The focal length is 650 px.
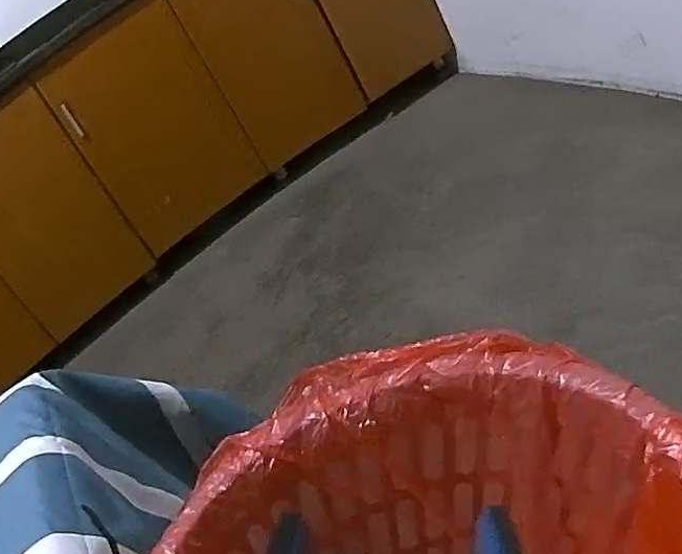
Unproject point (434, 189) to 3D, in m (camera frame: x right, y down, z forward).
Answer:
(0.218, -0.209, 1.509)

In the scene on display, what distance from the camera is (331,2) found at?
1.78 metres

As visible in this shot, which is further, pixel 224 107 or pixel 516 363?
pixel 224 107

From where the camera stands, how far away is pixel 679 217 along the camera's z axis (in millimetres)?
1047

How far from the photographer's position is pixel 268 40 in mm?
1737

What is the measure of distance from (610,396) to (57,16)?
85.31 inches

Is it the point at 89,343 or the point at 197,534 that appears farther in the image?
the point at 89,343

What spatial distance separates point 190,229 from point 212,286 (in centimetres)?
24.9

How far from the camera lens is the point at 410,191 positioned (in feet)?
5.09

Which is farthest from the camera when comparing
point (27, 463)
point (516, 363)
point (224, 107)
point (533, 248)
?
point (224, 107)

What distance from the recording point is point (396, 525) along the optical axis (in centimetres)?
35.4

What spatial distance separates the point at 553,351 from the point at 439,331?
2.716ft

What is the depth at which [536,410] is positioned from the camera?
286 mm

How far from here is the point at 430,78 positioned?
2070mm

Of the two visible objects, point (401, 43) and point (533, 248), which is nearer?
point (533, 248)

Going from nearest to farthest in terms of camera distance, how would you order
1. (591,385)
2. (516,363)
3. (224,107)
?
(591,385) → (516,363) → (224,107)

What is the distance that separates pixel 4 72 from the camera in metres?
1.46

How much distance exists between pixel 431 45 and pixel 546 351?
6.122 feet

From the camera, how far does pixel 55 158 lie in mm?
1566

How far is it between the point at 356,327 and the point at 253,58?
91.8 cm

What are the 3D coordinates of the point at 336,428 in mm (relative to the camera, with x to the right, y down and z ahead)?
(-3, 76, 321)

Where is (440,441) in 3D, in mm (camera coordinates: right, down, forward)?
(52, 85, 326)

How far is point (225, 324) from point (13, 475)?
1043 mm
